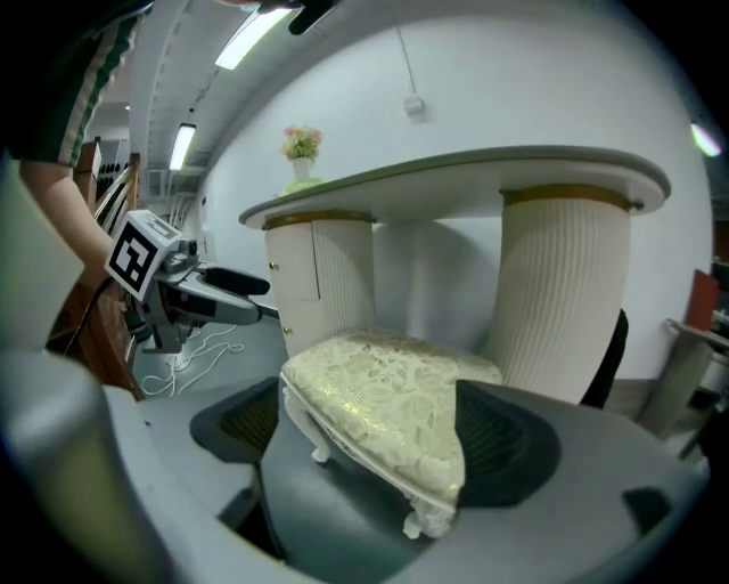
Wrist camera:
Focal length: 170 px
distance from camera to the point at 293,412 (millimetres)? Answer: about 324 mm
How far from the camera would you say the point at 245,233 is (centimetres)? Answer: about 157.5 cm
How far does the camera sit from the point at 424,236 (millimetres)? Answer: about 731 mm
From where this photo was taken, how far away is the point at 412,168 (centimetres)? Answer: about 22.5 cm
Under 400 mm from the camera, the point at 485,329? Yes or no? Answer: no
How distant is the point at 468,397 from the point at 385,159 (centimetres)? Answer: about 97.9 cm
